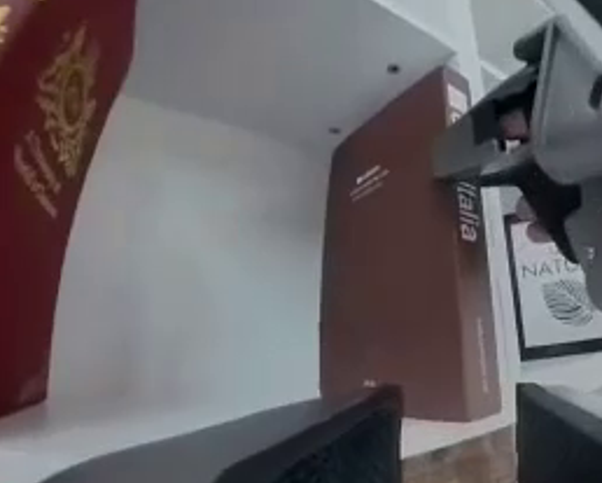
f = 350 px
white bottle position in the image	not in frame
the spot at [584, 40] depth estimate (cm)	8
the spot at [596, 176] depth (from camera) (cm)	9
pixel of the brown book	[390, 241]
